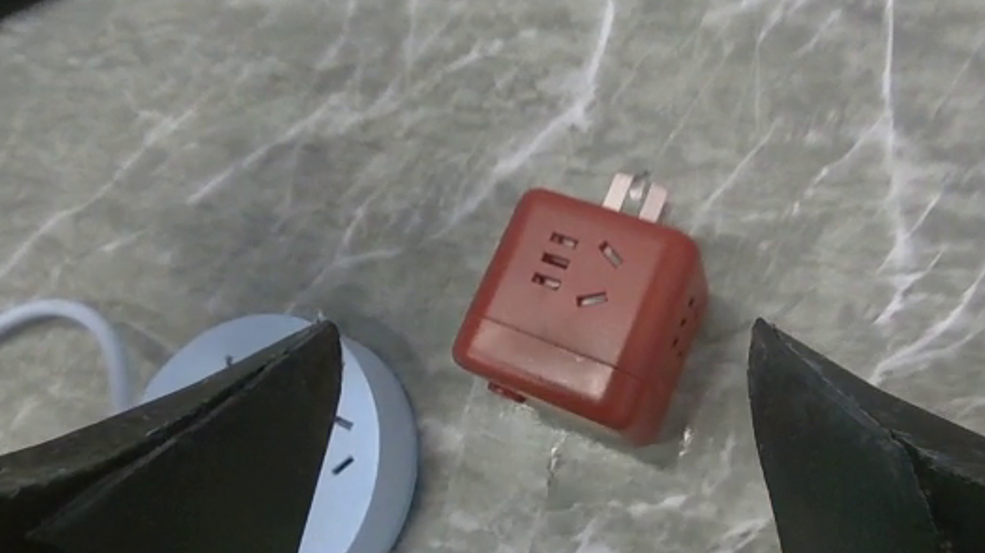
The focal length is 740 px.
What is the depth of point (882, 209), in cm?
24.8
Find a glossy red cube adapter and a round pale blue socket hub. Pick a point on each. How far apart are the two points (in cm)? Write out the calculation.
Glossy red cube adapter: pixel (586, 312), depth ≈ 19.9 cm
Round pale blue socket hub: pixel (370, 467), depth ≈ 22.9 cm
Gap in the image plane ≈ 8.4 cm
Depth gap = 22.9 - 19.9 = 3.0 cm
Distance = √(gap in the image plane² + depth gap²) = √(8.4² + 3.0²) = 8.9 cm
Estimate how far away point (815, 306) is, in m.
0.242
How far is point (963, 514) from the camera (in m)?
0.067
